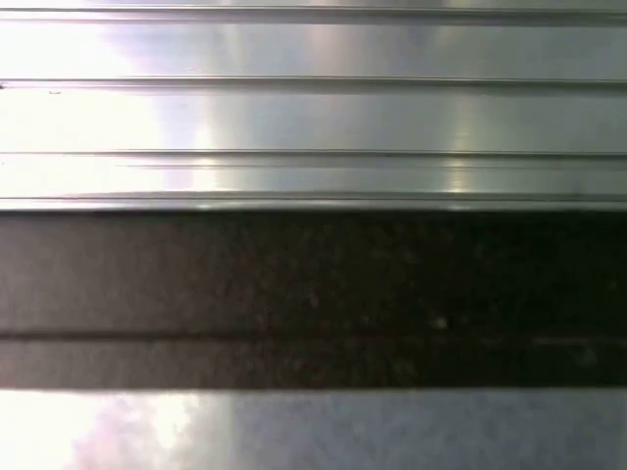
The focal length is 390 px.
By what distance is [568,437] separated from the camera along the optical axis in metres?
0.170

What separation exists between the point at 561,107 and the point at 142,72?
223 mm

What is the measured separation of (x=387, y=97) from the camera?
204mm

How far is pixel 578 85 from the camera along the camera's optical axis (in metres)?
0.204

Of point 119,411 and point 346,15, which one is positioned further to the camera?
point 346,15

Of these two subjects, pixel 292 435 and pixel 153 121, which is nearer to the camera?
pixel 292 435

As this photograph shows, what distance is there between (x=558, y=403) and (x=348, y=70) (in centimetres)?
19.1

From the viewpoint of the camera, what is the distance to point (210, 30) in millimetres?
206

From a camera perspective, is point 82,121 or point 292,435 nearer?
point 292,435

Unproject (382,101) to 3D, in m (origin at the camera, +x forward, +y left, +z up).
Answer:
(0.204, -0.036, 0.074)

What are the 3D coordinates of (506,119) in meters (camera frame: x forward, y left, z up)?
(0.202, -0.102, 0.063)

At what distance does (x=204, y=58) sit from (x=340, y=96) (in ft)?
0.248

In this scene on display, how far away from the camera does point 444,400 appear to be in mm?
171

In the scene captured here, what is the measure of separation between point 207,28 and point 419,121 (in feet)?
0.408

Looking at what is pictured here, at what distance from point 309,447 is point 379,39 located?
0.206 m

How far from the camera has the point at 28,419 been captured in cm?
16.9

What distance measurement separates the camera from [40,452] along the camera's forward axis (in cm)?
16.8

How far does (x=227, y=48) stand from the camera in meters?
0.206

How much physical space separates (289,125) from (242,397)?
0.443 feet

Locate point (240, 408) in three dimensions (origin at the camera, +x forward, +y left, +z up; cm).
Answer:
(17.0, 3.2, -7.4)

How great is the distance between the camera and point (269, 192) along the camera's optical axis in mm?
200
